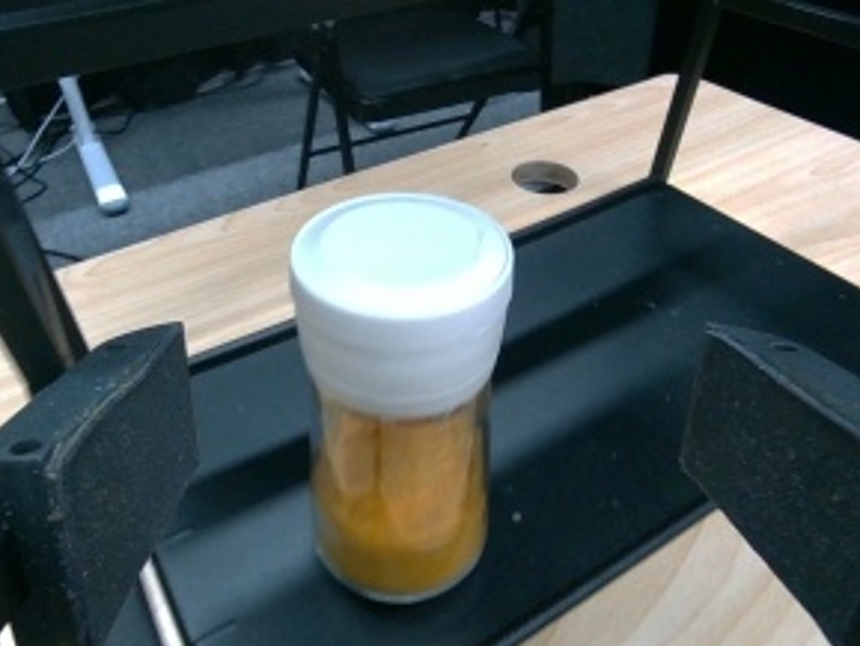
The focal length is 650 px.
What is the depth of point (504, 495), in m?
0.272
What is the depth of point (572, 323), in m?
0.349
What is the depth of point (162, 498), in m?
0.093
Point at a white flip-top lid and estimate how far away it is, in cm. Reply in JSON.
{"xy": [400, 260], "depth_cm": 15.7}
